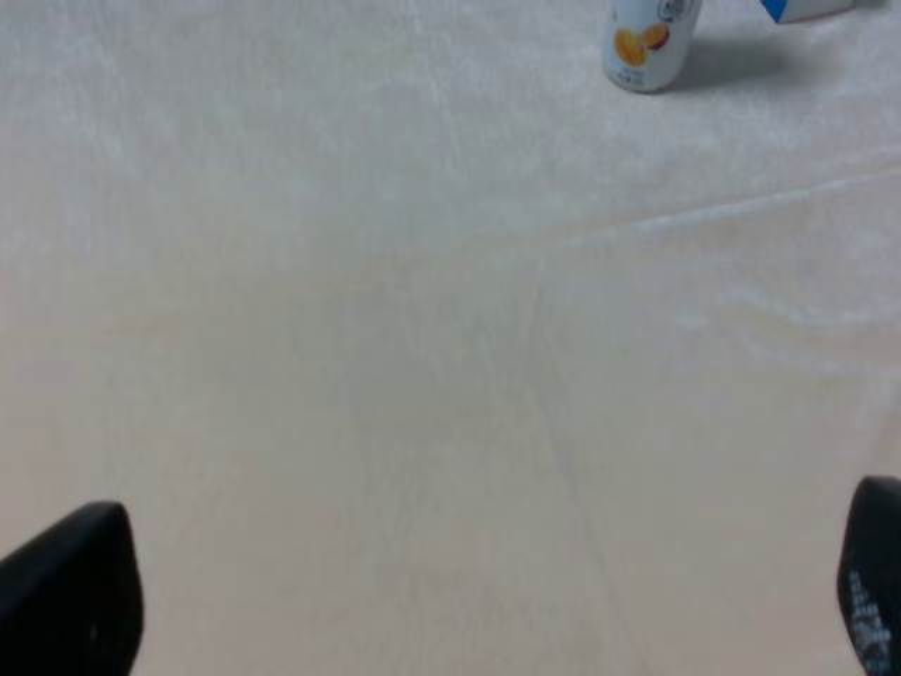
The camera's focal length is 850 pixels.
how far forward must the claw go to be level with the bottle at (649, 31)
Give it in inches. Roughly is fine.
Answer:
16 in from the fingertips.
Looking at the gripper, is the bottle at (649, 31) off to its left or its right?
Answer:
Right, I think.
